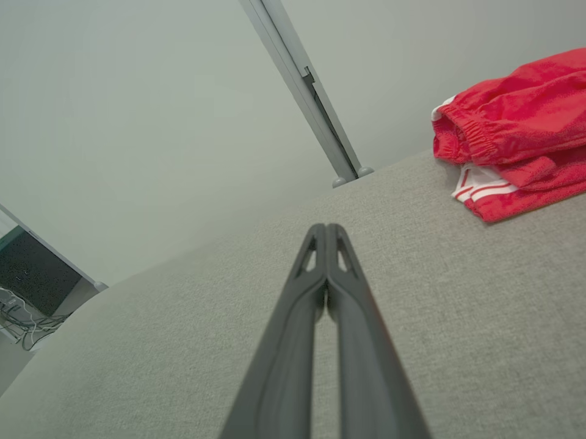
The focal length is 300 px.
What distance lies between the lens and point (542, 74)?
250 millimetres

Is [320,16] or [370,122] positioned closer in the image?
[320,16]

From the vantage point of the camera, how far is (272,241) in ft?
1.308

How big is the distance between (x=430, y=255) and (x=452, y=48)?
499 mm

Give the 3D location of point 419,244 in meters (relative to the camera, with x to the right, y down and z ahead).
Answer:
(0.110, 0.021, 0.249)

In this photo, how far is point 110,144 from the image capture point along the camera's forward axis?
0.787 meters

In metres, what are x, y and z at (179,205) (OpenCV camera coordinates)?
(-0.312, -0.040, 0.871)

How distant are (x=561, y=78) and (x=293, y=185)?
0.590 metres

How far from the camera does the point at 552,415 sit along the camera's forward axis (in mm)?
126

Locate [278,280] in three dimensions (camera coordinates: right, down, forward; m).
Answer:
(-0.015, 0.064, 0.317)

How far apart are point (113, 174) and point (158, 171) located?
132mm

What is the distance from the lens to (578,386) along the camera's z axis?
0.127 m

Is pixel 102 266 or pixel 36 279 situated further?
pixel 36 279

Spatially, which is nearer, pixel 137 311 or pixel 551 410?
pixel 551 410

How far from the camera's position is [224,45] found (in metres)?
0.602

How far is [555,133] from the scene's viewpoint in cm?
19.3

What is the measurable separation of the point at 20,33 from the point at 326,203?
0.766 metres

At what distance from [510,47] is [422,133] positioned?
223mm

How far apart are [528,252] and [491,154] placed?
84mm

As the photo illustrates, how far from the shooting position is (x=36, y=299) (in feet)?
6.246

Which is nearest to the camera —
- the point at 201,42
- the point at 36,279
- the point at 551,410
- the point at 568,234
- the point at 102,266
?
the point at 551,410

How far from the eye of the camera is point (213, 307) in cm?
34.5

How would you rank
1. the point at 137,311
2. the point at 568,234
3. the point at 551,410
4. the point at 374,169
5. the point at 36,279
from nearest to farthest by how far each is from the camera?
the point at 551,410, the point at 568,234, the point at 137,311, the point at 374,169, the point at 36,279
